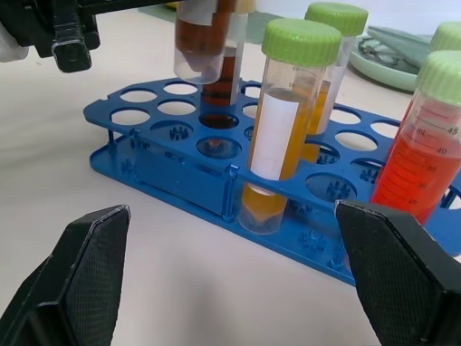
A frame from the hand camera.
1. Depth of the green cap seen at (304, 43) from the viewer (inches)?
That's 5.6 inches.
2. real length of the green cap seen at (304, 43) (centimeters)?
I'd say 3.1 centimeters.
